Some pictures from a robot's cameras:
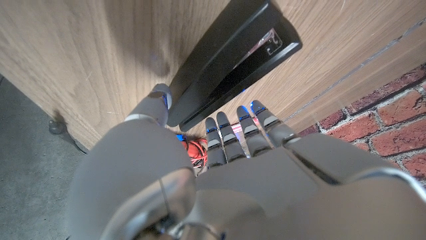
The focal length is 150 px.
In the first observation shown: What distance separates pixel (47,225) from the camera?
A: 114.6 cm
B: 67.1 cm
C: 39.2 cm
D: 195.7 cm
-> B
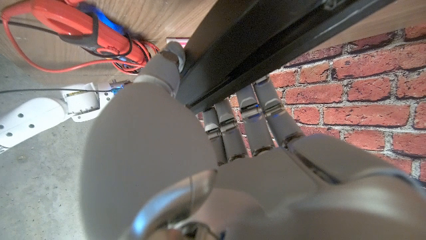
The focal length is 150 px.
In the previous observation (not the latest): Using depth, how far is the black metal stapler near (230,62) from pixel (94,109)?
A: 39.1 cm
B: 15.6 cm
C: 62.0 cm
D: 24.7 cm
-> B
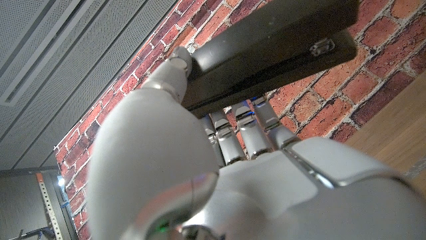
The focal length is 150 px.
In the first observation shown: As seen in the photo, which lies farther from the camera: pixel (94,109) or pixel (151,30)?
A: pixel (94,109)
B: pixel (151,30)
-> A
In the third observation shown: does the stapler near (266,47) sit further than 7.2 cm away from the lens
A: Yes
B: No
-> A
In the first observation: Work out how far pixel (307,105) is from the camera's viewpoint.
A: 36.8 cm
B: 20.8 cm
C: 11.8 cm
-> A
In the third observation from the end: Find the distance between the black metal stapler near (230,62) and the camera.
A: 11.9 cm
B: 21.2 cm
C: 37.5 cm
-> A
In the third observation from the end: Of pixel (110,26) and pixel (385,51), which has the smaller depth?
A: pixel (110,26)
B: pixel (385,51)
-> A
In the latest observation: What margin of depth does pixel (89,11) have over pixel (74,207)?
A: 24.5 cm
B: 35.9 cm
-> B
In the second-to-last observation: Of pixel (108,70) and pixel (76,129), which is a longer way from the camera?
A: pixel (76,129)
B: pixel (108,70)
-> A
